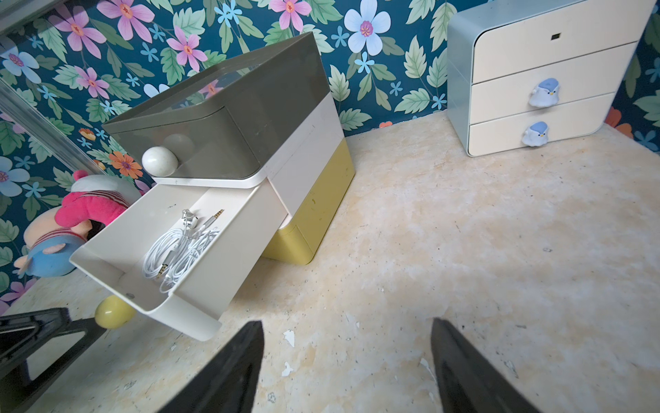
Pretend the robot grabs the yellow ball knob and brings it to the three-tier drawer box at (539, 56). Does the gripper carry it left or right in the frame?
Right
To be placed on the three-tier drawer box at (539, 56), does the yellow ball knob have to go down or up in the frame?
Up
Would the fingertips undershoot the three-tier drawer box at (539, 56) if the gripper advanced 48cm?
No
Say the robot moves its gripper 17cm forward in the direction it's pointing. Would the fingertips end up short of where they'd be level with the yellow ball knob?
No
